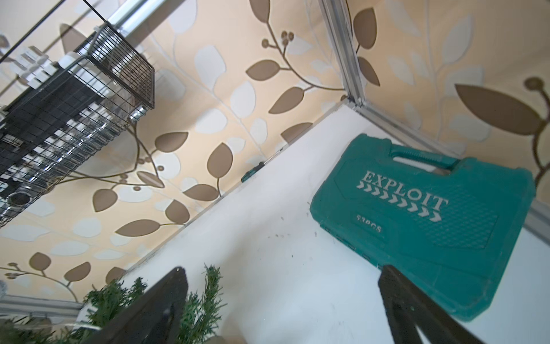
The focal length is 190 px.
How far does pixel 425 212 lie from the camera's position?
0.270m

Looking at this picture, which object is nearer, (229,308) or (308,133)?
(229,308)

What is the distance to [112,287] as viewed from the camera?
0.268 metres

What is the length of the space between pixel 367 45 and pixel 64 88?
18.78 inches

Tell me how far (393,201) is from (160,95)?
498mm

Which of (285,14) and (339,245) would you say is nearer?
(339,245)

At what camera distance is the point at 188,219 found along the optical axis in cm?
63.7

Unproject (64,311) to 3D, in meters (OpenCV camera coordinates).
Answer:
(-0.744, 0.462, 0.667)

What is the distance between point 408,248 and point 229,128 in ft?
1.482

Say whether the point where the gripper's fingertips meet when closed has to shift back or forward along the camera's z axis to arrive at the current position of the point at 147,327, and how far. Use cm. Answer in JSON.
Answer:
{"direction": "back", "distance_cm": 2.5}

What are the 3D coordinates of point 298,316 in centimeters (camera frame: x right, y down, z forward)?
(3.2, 23.6, 32.9)

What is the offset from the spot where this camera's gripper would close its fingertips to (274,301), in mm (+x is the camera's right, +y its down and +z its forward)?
(-10, 183, 267)

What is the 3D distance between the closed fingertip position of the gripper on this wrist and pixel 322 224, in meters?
0.264

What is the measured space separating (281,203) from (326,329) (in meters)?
0.249

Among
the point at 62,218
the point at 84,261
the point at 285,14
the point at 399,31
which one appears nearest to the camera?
the point at 399,31

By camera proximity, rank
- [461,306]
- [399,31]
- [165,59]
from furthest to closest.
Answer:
[165,59], [399,31], [461,306]

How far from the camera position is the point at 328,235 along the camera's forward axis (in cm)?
37.9

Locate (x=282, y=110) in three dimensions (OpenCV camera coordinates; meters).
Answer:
(0.010, -0.154, 0.546)

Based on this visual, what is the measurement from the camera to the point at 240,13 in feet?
1.296

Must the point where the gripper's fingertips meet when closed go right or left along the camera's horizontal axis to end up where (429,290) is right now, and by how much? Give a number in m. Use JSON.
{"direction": "right", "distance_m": 0.178}

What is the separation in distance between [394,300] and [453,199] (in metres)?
0.256

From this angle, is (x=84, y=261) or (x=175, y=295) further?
(x=84, y=261)

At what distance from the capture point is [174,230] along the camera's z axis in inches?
25.36

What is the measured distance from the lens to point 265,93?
50.4 cm

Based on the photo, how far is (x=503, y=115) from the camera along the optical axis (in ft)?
0.781

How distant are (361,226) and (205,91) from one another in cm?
42.2

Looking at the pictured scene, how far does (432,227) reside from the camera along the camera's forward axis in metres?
0.256
